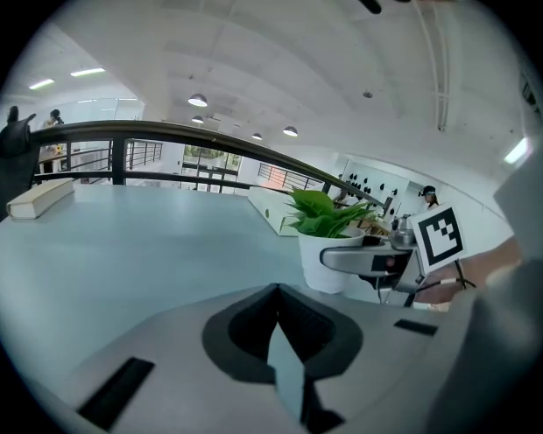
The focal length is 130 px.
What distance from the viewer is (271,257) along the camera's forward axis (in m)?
0.267

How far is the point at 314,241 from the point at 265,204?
294mm

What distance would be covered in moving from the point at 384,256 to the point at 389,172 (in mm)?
5866

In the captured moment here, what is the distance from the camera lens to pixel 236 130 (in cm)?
557.3

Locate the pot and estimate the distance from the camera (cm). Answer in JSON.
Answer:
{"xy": [314, 271], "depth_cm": 17.7}

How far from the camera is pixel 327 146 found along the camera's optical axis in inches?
162.42

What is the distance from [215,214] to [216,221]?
4.3 centimetres

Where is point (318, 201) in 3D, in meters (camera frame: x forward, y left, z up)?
(0.186, -0.069, 0.023)

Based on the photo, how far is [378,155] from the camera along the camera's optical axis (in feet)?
9.346

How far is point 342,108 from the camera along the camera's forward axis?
3116 mm

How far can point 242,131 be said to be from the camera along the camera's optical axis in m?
5.702

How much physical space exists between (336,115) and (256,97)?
2.923 m

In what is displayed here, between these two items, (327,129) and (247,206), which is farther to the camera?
(327,129)

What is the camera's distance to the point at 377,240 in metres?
0.176

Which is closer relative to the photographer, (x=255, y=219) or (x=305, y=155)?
(x=255, y=219)

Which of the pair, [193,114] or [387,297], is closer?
[387,297]

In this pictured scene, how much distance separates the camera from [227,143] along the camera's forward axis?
568 mm

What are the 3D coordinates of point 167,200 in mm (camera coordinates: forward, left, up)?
(365, 337, 53)
